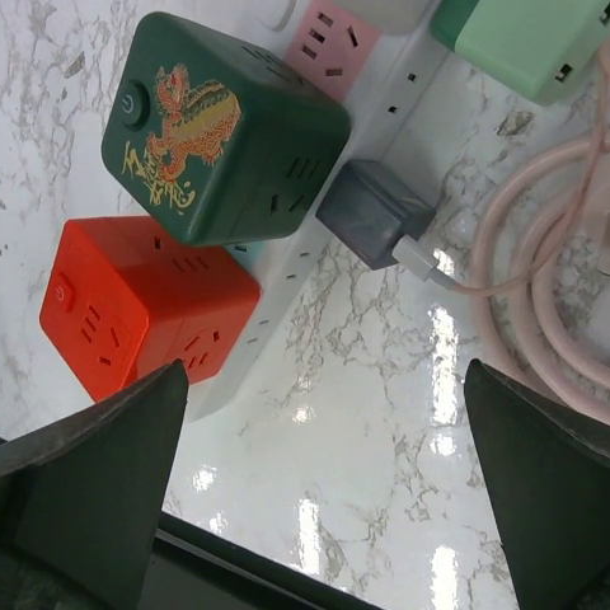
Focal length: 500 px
Would you be wrong to say the white cube adaptor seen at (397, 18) is in neither the centre nor the left of the picture?
no
If the dark green cube plug got shoved away from the white cube adaptor, would it move to the right from the camera's view?
no
